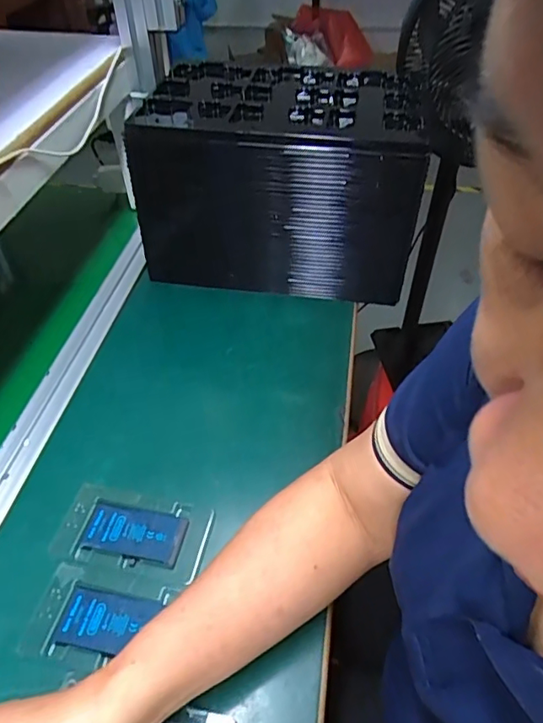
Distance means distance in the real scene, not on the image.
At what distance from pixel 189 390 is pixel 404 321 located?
0.586 m

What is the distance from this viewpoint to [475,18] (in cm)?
72.5

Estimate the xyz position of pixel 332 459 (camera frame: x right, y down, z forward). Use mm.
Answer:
(49, 79, 436)

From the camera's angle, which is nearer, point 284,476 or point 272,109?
point 284,476

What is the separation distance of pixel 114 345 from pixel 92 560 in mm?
262

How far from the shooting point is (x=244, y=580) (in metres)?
0.369

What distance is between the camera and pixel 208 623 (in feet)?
1.154

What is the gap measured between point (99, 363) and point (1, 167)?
0.730 feet

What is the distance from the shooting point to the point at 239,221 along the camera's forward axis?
66.4 centimetres

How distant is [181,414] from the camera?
0.581 m

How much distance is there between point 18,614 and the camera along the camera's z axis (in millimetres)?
425

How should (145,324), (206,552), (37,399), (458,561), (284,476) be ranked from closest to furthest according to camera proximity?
(458,561), (206,552), (284,476), (37,399), (145,324)

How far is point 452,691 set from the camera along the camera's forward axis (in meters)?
0.264

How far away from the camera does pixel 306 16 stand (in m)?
2.512

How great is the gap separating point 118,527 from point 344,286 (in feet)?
1.317

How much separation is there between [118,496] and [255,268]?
35.1cm

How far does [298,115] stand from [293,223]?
12.1cm

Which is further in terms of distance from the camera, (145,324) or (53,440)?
(145,324)

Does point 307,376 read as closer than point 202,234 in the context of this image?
Yes

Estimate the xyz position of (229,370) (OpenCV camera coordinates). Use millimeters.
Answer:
(-48, 10, 625)

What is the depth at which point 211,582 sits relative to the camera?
36.7cm

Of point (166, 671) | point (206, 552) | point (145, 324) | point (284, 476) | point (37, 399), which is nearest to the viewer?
point (166, 671)

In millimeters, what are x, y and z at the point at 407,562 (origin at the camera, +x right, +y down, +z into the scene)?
(82, 120, 323)
